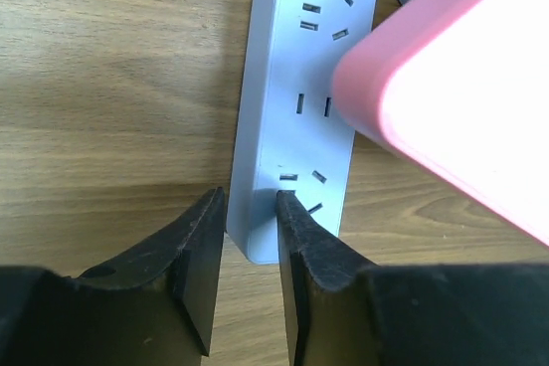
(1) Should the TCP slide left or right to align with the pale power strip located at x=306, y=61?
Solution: right
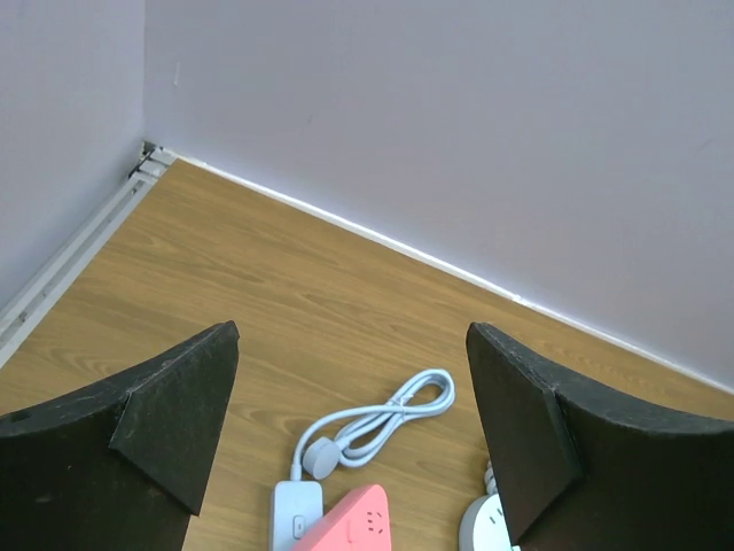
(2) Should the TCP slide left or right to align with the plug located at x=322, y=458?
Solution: left
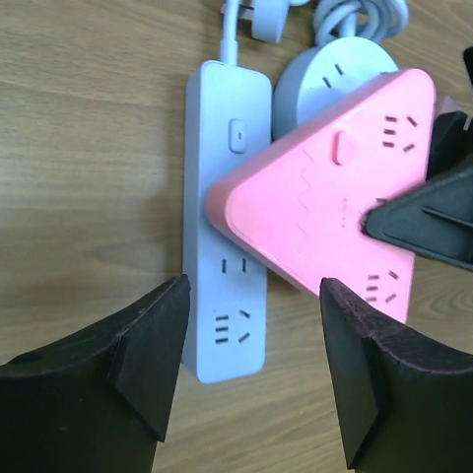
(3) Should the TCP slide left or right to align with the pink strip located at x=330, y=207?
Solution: right
